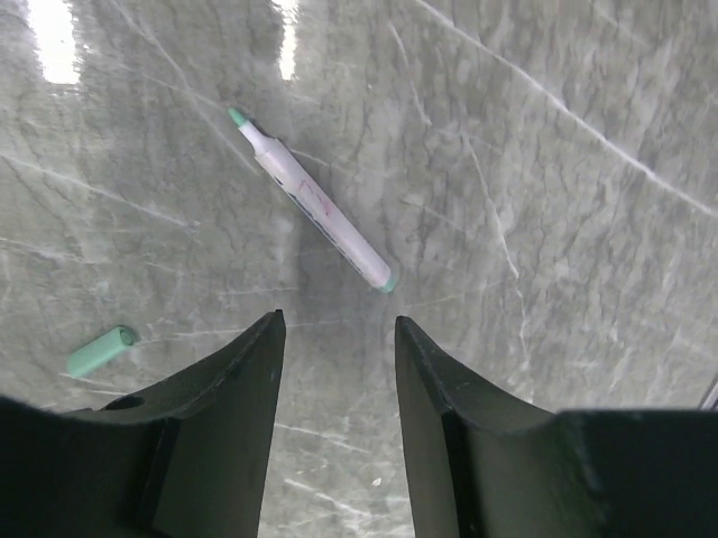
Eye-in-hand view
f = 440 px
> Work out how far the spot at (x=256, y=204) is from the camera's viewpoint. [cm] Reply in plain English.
From the viewpoint of this photo, the spot at (x=256, y=204) is 20.0 centimeters away.
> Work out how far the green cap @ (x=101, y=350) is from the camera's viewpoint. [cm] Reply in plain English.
From the viewpoint of this photo, the green cap @ (x=101, y=350) is 20.8 centimeters away.
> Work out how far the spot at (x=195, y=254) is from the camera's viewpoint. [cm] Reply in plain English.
From the viewpoint of this photo, the spot at (x=195, y=254) is 20.4 centimeters away.
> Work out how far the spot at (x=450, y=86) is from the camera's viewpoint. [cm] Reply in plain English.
From the viewpoint of this photo, the spot at (x=450, y=86) is 19.5 centimeters away.
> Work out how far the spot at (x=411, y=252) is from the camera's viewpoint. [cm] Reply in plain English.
From the viewpoint of this photo, the spot at (x=411, y=252) is 23.1 centimeters away.
